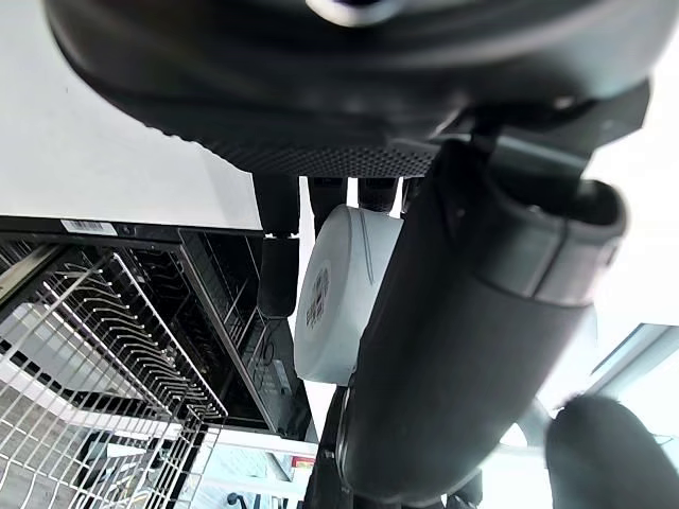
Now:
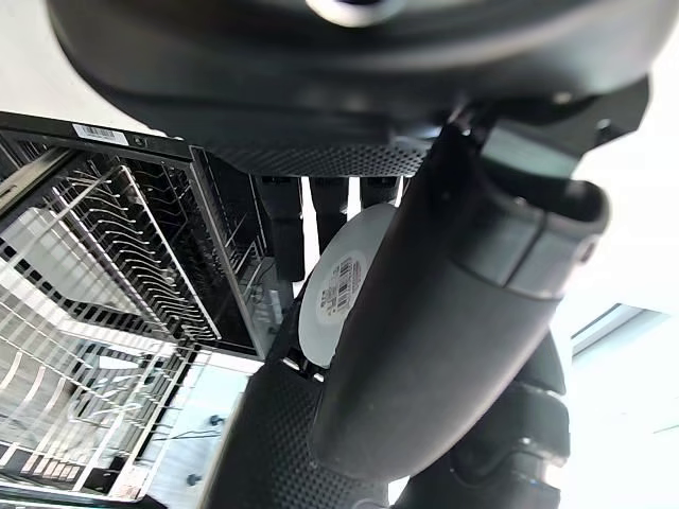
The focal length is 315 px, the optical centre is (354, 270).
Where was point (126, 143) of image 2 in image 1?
[115, 233]
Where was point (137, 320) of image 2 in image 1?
[139, 404]
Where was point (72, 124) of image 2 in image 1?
[61, 220]
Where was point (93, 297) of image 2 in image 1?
[93, 385]
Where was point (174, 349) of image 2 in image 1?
[179, 432]
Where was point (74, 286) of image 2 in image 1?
[73, 375]
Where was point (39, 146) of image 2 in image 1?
[31, 244]
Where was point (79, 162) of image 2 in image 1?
[70, 255]
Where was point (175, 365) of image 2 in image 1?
[180, 451]
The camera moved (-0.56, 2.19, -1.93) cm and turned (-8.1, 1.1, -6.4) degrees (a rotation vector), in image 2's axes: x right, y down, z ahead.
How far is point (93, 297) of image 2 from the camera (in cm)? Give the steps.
Same point in image 1: (93, 385)
Lens distortion: small
With the camera's turn undone = (93, 385) rotated by (8.1, -1.1, 6.4) degrees = (83, 309)
Parallax in y = 309 − 297 = 12 px
Pixels from centre = 309 − 270 = 39 px
Depth = (focal length × move down − pixels from centre × move ahead) ÷ parallax = (315 × 2.19 − 39 × (-1.93)) ÷ 12 = (689.85 − (-75.27)) ÷ 12 = 765.12 ÷ 12 = 63.8 cm
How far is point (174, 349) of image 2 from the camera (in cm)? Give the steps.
Same point in image 1: (179, 432)
Lens distortion: small
With the camera's turn undone = (179, 432) rotated by (8.1, -1.1, 6.4) degrees = (167, 361)
Parallax in y = 361 − 349 = 12 px
Pixels from centre = 361 − 270 = 91 px
Depth = (focal length × move down − pixels from centre × move ahead) ÷ parallax = (315 × 2.19 − 91 × (-1.93)) ÷ 12 = (689.85 − (-175.63)) ÷ 12 = 865.48 ÷ 12 = 72.1 cm
